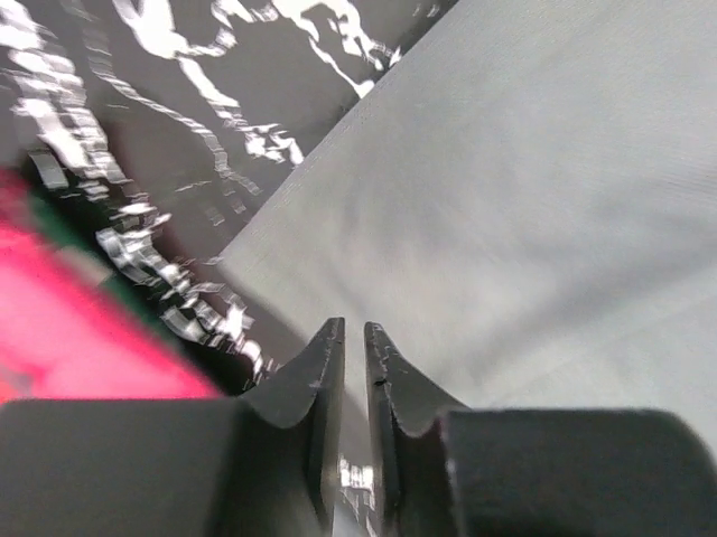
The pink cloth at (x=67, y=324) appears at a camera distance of 220 millimetres.
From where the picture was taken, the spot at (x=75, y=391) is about 239 millimetres away.
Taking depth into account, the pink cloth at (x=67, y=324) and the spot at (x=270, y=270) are 110 millimetres apart.
